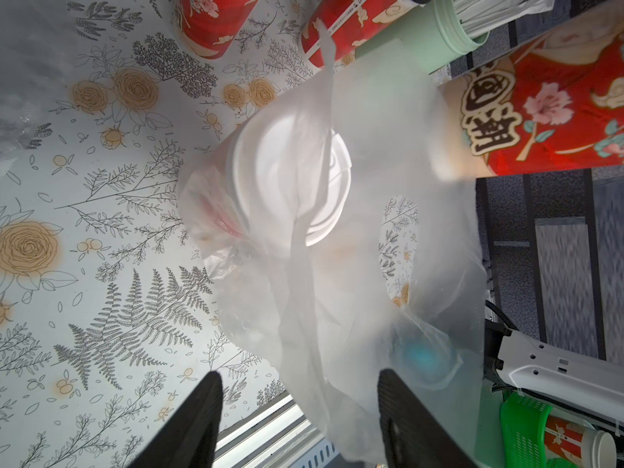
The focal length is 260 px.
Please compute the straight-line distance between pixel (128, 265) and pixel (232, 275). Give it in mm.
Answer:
106
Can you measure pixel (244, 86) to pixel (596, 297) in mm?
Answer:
764
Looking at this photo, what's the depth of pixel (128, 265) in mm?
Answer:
258
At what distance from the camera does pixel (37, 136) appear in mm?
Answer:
220
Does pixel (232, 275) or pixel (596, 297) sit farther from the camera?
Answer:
pixel (596, 297)
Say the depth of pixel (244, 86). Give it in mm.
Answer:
331
